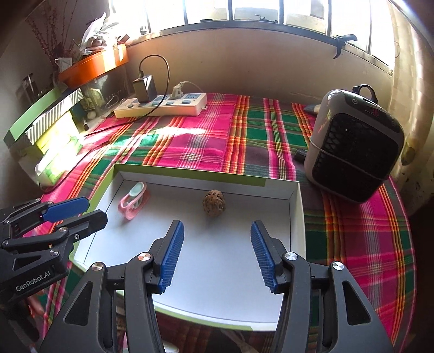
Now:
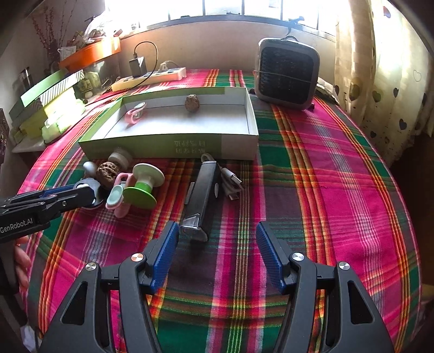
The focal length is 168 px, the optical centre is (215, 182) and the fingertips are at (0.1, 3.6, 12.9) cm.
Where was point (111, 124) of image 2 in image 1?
[104, 206]
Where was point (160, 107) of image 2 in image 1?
[170, 187]
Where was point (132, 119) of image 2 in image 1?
[127, 213]
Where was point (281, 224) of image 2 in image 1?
out of view
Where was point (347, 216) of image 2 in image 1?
out of view
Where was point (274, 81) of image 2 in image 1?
[337, 168]
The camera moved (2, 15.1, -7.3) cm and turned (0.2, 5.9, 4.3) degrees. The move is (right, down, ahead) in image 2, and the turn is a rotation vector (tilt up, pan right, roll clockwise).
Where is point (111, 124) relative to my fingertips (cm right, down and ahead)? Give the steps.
Match in image 1: (104, 206)
Lens distortion: too large to triangulate
Estimated depth: about 24.3 cm
Right of the camera: about -18.5 cm
Down from the camera: about -10.3 cm
From the fingertips = (right, down, depth) - fingertips = (-18.5, -10.3, 24.3) - (0.1, 3.6, 12.9) = (-18.6, -13.9, 11.4) cm
Between the fingers? no
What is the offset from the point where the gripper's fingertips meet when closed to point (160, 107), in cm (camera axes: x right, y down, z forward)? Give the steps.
Match in image 1: (170, 187)
Lens distortion: too large to triangulate
Estimated depth: about 27.7 cm
Right of the camera: about -10.2 cm
Down from the camera: about -13.8 cm
From the fingertips = (right, down, depth) - fingertips = (-10.2, -13.8, 27.7) - (0.1, 3.6, 12.9) = (-10.3, -17.4, 14.8) cm
Between the fingers? no
